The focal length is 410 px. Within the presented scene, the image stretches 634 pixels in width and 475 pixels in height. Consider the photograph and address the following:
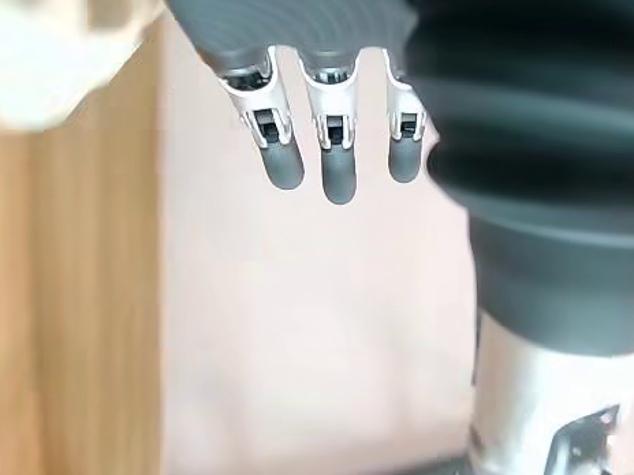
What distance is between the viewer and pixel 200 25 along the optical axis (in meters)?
0.08

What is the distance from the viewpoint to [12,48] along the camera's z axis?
0.16m

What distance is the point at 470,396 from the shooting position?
1.602ft

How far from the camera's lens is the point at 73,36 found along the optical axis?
16.9 cm

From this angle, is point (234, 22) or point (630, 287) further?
point (234, 22)

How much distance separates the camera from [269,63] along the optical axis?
0.388 ft

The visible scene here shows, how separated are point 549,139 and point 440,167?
1.6cm

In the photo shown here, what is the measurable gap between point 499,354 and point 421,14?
0.163 feet

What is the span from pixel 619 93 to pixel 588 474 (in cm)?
5.5

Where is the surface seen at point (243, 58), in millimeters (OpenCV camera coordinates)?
(-17, -42, 100)

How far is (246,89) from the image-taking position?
127 mm

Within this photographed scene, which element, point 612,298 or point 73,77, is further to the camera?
point 73,77

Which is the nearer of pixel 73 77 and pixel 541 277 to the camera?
pixel 541 277

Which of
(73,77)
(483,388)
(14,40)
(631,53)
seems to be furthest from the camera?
(73,77)

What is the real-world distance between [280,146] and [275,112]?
1.7 centimetres

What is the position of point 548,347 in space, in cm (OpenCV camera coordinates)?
(3.2, 1.5, 5.4)

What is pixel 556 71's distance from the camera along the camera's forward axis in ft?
0.14

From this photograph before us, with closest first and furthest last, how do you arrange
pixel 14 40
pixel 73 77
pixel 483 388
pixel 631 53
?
pixel 631 53
pixel 483 388
pixel 14 40
pixel 73 77

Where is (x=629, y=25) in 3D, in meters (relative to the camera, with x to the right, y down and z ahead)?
(0.031, -0.021, 0.039)

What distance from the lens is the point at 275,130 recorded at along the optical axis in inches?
5.90

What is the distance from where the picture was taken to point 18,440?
24.6 centimetres

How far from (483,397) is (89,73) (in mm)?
197
